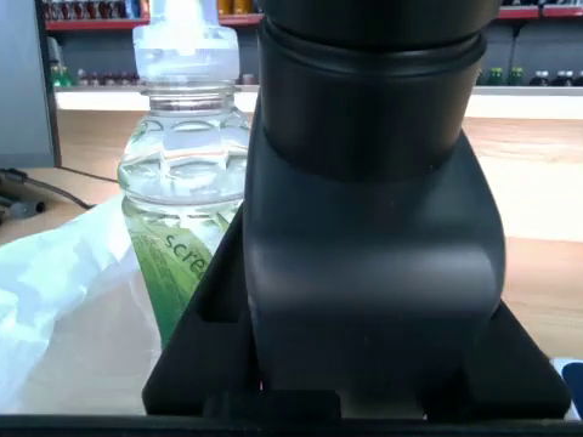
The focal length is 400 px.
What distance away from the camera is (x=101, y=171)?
0.610 m

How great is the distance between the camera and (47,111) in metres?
0.439

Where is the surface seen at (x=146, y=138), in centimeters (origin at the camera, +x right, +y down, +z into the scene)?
(-4.5, -2.5, 12.5)

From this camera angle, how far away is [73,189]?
0.627m

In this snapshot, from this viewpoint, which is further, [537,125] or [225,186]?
[537,125]

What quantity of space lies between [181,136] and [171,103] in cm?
1.1

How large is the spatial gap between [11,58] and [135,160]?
41.9 cm

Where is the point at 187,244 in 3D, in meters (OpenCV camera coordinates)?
(-0.031, 0.008, 0.122)

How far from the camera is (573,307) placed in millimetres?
354

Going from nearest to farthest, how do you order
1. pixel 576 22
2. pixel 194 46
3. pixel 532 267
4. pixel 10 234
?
pixel 194 46 < pixel 532 267 < pixel 10 234 < pixel 576 22

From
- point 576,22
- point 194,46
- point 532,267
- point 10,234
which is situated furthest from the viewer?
point 576,22

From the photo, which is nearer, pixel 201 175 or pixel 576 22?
pixel 201 175

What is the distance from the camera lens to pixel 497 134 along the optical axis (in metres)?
0.454

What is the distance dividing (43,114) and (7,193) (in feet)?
0.917

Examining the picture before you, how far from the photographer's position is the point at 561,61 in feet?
5.720

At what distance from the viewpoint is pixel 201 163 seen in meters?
0.119

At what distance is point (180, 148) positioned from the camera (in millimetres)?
120

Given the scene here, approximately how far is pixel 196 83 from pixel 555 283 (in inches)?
16.25

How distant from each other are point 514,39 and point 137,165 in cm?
208.0

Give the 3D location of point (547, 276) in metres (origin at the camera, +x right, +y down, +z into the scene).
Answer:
(0.265, 0.060, 0.402)

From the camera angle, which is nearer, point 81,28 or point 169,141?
point 169,141

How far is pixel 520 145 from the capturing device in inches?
17.84

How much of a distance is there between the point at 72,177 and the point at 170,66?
590 millimetres
